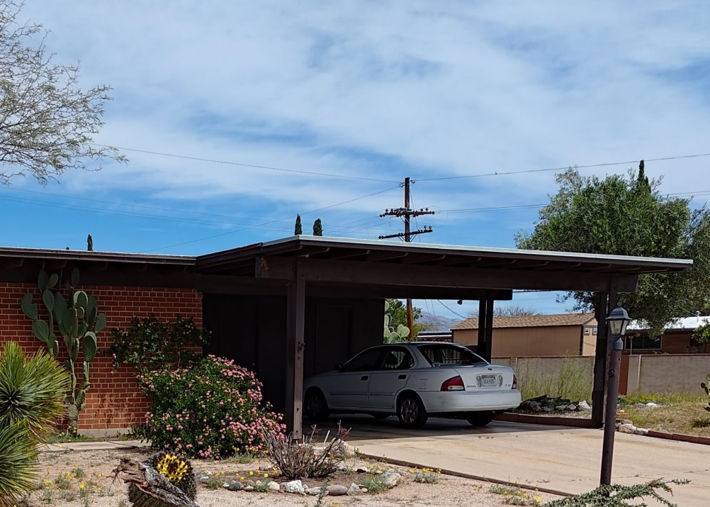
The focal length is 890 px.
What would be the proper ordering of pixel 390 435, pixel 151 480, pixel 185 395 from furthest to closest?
pixel 390 435 → pixel 185 395 → pixel 151 480

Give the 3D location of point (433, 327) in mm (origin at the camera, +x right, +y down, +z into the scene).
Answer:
(5909, 5563, 66887)

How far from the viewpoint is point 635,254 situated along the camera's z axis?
84.6 feet

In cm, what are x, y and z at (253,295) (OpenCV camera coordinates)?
(-209, 86, 1820)

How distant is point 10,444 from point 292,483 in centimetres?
284

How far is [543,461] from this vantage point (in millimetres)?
11560

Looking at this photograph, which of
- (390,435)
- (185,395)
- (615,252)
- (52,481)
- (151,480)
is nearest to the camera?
(151,480)

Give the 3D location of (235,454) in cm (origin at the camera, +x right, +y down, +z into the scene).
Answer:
(-151, 254, 1120)

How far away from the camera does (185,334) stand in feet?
46.2

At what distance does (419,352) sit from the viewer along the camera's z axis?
14862mm

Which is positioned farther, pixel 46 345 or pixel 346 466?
pixel 46 345

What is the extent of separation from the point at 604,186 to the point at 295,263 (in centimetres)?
1682

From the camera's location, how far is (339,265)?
515 inches

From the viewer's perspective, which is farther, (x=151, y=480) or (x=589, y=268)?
(x=589, y=268)

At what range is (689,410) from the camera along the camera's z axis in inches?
657

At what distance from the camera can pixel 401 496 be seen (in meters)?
8.64

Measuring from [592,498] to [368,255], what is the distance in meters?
7.28

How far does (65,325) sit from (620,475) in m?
7.89

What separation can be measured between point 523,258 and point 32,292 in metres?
7.36

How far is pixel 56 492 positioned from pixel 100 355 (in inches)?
208

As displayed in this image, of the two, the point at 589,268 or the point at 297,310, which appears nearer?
the point at 297,310

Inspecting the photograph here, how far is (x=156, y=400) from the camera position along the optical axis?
11.6m

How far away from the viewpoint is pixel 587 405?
17759 mm
